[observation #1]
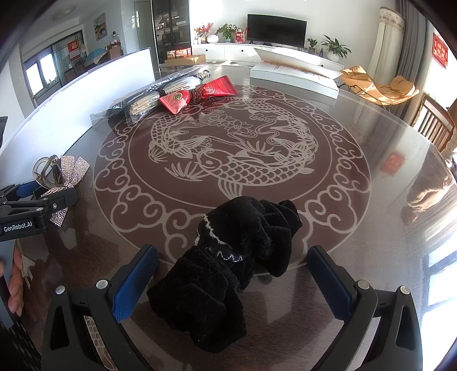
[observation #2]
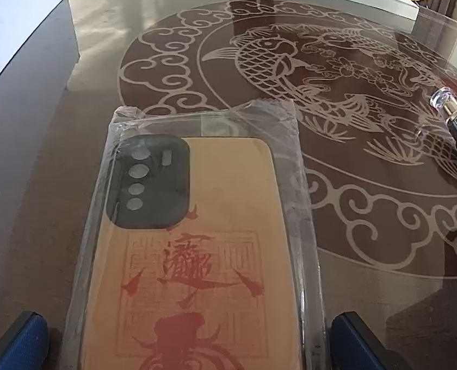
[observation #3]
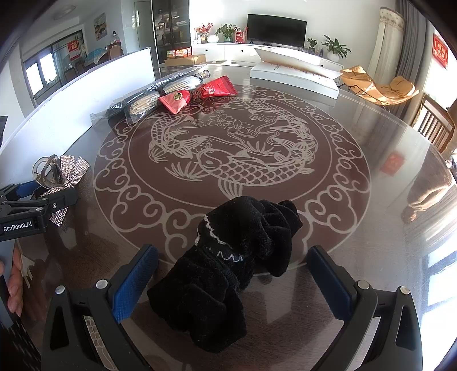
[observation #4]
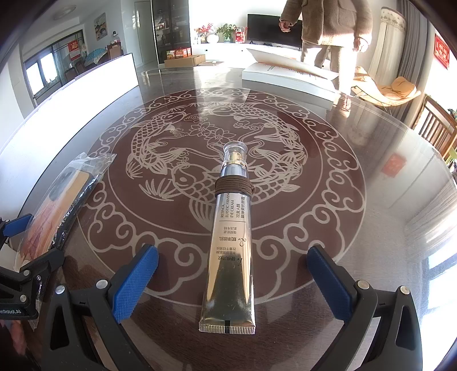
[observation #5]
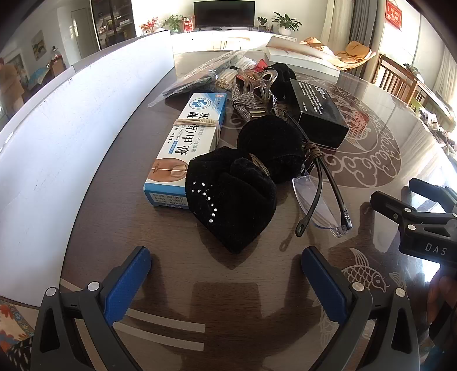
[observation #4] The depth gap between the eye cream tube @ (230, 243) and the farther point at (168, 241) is 1 inch.
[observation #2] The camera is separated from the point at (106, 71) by 9 inches.
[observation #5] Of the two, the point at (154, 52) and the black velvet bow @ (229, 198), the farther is the point at (154, 52).
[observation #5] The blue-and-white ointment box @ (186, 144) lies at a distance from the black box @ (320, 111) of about 5 inches.
